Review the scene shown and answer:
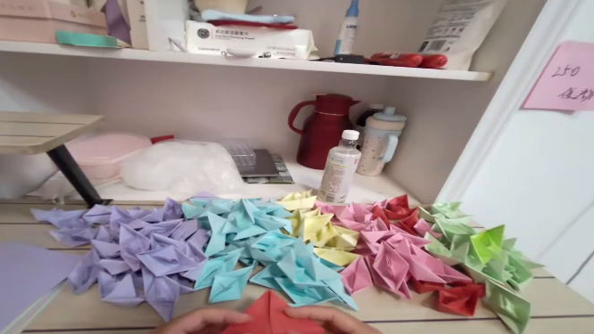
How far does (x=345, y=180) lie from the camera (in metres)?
0.584

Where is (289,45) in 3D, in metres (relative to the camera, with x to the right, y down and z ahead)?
(-0.017, -0.344, 0.588)

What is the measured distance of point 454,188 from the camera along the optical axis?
62.2 cm

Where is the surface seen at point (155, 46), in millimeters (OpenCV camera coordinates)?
(-211, -240, 394)

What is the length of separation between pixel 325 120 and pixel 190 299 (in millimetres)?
608

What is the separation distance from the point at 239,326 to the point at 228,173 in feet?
1.316

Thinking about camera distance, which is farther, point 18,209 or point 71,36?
point 18,209

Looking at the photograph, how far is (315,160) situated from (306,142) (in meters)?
0.073

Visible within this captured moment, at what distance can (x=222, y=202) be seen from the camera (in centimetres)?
44.8

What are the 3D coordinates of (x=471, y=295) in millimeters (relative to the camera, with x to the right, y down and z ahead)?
(211, 208, 377)

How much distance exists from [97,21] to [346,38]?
0.489 meters

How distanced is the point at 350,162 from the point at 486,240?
256 mm

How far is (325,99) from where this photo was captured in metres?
0.751

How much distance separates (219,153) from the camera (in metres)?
0.660

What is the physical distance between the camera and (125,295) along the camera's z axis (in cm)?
30.7

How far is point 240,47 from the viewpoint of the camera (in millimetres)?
569

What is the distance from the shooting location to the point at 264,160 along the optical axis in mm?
804

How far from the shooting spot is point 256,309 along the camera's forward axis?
27.7cm

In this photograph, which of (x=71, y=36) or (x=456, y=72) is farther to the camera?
(x=456, y=72)

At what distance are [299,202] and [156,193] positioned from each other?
30.9 cm
